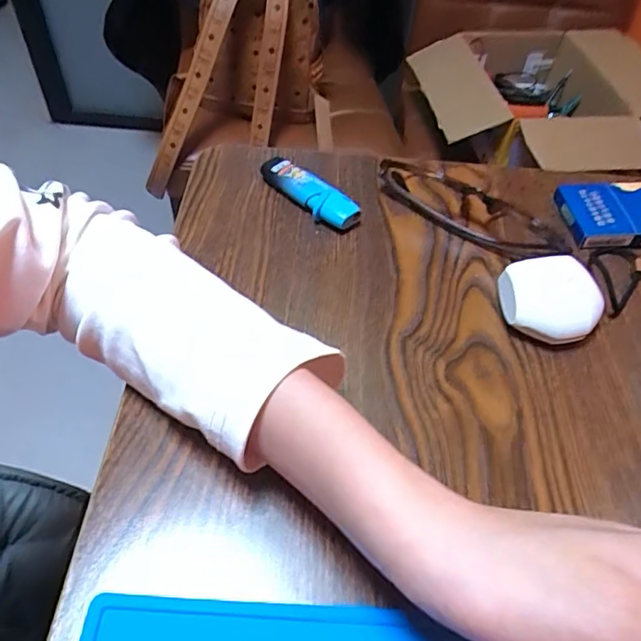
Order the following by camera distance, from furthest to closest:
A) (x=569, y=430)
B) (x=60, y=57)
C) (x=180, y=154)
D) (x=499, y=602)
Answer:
(x=60, y=57)
(x=180, y=154)
(x=569, y=430)
(x=499, y=602)

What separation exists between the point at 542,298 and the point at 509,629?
20.7 cm

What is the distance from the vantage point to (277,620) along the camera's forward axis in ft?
0.73

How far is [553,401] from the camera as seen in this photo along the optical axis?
302 millimetres

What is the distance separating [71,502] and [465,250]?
0.38 metres

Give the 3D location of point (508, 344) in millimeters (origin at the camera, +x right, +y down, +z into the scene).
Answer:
(111, 14, 326)

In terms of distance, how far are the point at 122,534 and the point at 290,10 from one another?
0.90 m

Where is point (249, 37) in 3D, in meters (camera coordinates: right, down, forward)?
(-0.116, -0.466, 0.912)

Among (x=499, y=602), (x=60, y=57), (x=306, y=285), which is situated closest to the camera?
(x=499, y=602)

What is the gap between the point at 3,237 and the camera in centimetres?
23.4

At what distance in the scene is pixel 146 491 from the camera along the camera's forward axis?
10.03 inches

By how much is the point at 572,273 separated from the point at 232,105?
2.837ft

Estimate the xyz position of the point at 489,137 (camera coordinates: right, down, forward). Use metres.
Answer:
(0.267, -0.290, 0.875)

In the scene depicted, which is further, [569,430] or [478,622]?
[569,430]

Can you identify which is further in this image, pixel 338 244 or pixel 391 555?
pixel 338 244

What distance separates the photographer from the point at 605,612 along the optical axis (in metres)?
0.15

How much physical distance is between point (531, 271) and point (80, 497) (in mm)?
407

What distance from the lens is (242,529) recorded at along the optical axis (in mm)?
248

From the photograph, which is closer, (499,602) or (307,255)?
(499,602)

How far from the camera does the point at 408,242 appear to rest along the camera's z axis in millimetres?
380

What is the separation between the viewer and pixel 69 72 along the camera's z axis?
5.451 ft

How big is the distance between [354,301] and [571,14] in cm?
104.5

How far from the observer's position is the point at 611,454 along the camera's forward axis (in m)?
0.29
